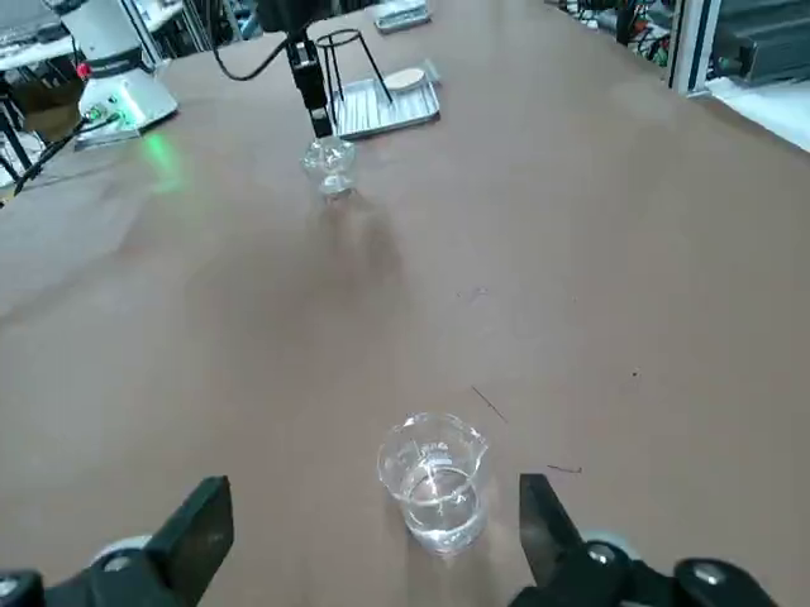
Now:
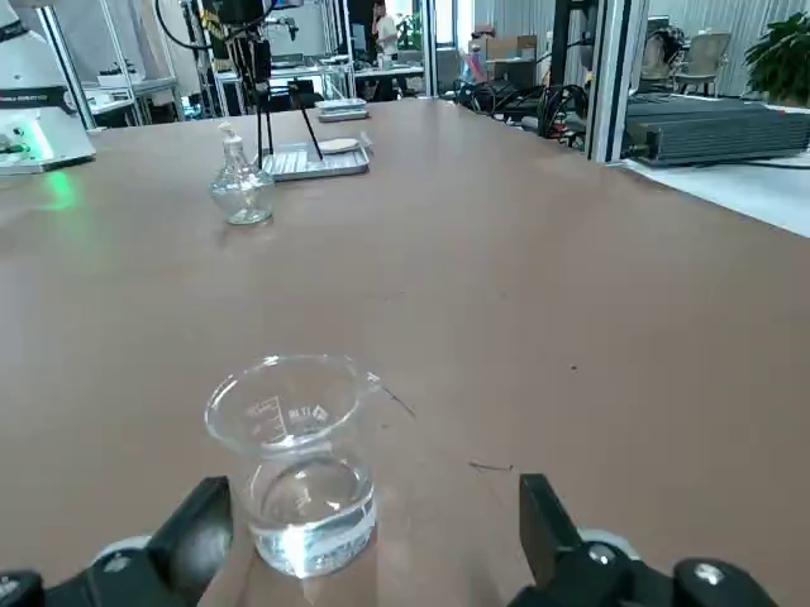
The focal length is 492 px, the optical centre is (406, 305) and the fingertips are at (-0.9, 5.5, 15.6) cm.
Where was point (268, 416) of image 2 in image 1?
[409, 451]
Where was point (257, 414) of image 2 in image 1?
[403, 453]
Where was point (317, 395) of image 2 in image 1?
[440, 435]
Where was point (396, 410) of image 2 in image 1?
[492, 416]
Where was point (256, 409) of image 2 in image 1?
[402, 451]
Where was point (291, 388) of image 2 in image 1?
[423, 432]
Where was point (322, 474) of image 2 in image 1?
[447, 479]
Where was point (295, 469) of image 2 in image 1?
[429, 477]
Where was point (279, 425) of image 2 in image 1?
[416, 454]
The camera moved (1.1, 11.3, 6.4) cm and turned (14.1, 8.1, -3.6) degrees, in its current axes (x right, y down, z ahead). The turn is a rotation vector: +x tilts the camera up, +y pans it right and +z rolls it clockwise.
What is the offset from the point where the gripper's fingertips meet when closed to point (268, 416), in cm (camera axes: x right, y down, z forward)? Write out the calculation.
Match in image 1: (409, 451)
Lens distortion: small
With the camera's turn undone = (409, 451) rotated by (-14.1, -8.1, 3.6) degrees = (320, 597)
Shift in y = 597 − 416 = 181 px
Pixels from centre = 597 − 305 = 292 px
Depth = (focal length × move down − pixels from centre × move ahead) ÷ shift = (492 × 11.3 − 292 × 6.4) ÷ 181 = (5559.6 − 1868.8) ÷ 181 = 3690.8 ÷ 181 = 20.4 cm
Right of the camera = (x − centre x) × depth ÷ focal length = (268 − 406) × 20.4 ÷ 492 = -5.7 cm
Down from the camera = (y − centre y) × depth ÷ focal length = (416 − 305) × 20.4 ÷ 492 = 4.6 cm
Offset = (right, down, depth) − fingertips = (-5.7, 4.6, 20.4) − (-0.9, 5.5, 15.6) = (-4.8, -0.9, 4.8) cm
Between the fingers? no
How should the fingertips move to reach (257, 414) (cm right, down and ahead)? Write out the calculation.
Match in image 1: (403, 453)
Lens distortion: small
With the camera's turn undone = (403, 453) rotated by (-14.1, -8.1, 3.6) degrees = (313, 599)
Shift in y = 599 − 414 = 185 px
Pixels from centre = 599 − 305 = 294 px
Depth = (focal length × move down − pixels from centre × move ahead) ÷ shift = (492 × 11.3 − 294 × 6.4) ÷ 185 = (5559.6 − 1881.6) ÷ 185 = 3678 ÷ 185 = 19.9 cm
Right of the camera = (x − centre x) × depth ÷ focal length = (257 − 406) × 19.9 ÷ 492 = -6.0 cm
Down from the camera = (y − centre y) × depth ÷ focal length = (414 − 305) × 19.9 ÷ 492 = 4.4 cm
Offset = (right, down, depth) − fingertips = (-6.0, 4.4, 19.9) − (-0.9, 5.5, 15.6) = (-5.1, -1.1, 4.3) cm
Between the fingers? no
